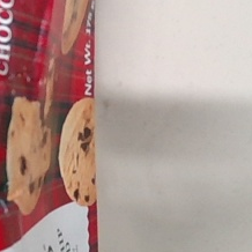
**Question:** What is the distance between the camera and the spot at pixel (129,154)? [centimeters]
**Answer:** 23.8 centimeters

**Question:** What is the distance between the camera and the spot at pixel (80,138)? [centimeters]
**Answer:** 16.5 centimeters

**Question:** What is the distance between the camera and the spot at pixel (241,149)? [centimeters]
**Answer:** 24.2 centimeters

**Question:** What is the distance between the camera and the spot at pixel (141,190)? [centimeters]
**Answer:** 24.5 centimeters

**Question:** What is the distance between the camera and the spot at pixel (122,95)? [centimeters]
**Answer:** 22.8 centimeters

